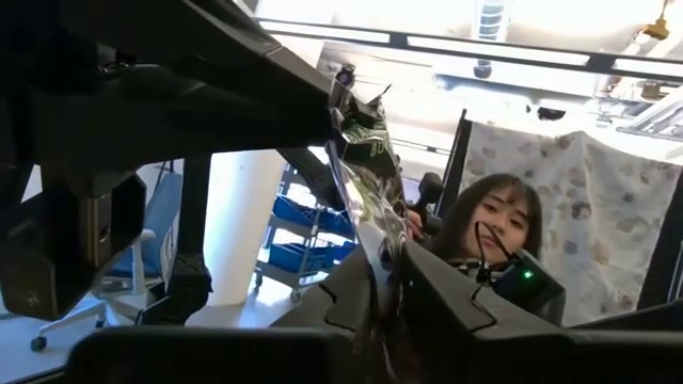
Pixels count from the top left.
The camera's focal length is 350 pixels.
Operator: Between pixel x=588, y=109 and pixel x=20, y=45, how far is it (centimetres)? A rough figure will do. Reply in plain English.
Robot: Roughly 338 cm.
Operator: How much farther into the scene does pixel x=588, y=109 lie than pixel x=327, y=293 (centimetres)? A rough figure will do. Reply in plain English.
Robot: That's about 265 cm.
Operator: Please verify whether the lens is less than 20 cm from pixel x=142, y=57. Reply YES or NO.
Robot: YES
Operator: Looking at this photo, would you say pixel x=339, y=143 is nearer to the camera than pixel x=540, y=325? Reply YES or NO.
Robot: NO
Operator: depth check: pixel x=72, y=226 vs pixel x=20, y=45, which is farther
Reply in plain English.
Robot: Pixel x=72, y=226 lies farther out.
